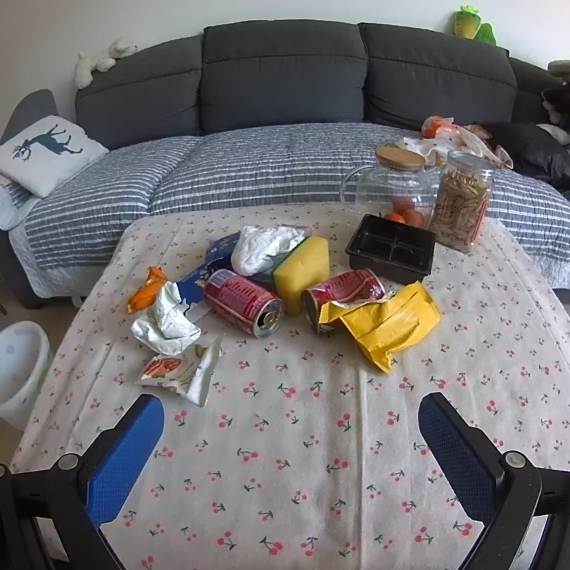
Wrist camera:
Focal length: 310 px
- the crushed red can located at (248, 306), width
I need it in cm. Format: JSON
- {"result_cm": 5.0}
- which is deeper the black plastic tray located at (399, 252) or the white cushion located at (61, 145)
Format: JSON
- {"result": "white cushion"}
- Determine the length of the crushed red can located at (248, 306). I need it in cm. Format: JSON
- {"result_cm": 9.6}
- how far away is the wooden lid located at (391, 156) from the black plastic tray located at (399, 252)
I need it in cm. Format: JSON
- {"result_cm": 15.9}
